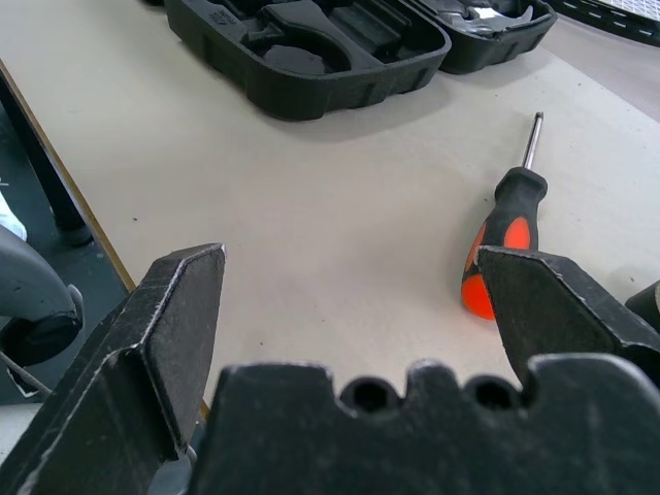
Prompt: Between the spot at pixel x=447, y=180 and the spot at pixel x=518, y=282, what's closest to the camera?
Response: The spot at pixel x=518, y=282

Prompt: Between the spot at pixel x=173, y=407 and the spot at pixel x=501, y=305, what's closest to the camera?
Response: The spot at pixel x=173, y=407

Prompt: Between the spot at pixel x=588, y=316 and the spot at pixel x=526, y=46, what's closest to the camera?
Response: The spot at pixel x=588, y=316

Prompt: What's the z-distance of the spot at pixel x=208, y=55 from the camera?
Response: 22.1 centimeters

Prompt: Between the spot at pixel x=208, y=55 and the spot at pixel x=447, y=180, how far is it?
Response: 14.5 centimeters

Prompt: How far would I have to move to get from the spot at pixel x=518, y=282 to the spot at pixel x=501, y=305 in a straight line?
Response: 1.0 centimeters

